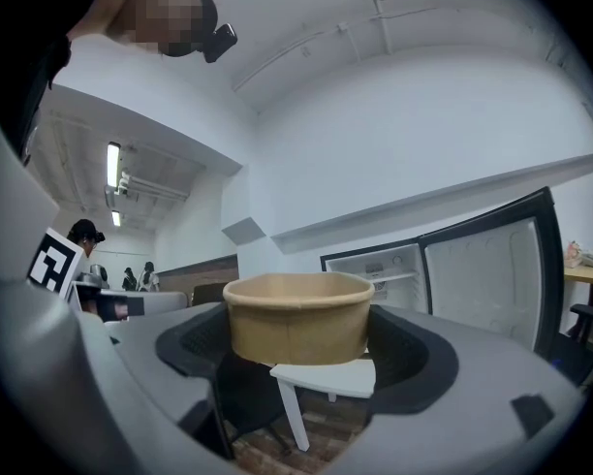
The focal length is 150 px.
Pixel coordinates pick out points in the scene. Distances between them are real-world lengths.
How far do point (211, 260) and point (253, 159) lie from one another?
4.308 ft

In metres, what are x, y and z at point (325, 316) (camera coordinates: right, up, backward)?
(0.013, -0.036, -0.061)

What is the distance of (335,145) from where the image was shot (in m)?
0.968

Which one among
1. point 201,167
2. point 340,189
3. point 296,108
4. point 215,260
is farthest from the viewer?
point 201,167

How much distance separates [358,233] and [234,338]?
103.2 cm

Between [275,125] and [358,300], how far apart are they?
5.833 feet

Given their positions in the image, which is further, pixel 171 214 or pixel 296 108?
pixel 171 214

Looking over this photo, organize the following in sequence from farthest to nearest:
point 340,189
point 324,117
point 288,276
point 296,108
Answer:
point 296,108 > point 324,117 > point 340,189 > point 288,276

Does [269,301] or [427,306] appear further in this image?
[427,306]

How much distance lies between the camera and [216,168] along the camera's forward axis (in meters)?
1.167

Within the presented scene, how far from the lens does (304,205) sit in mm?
1049

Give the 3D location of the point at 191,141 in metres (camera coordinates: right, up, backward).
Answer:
(-0.764, 0.695, -0.817)

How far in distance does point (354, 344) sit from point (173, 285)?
157.29 inches

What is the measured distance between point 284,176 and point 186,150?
2.693ft

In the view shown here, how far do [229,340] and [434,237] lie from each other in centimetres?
54.6

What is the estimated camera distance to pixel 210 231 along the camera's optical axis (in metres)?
1.777

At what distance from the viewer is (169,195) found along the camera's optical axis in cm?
234.3

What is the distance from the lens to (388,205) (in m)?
0.818

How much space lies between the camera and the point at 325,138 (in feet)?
3.348

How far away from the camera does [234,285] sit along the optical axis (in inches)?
3.65

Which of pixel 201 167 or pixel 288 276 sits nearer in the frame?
pixel 288 276

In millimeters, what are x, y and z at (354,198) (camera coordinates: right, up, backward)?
(364, 250, -872)

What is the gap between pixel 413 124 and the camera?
2.245ft
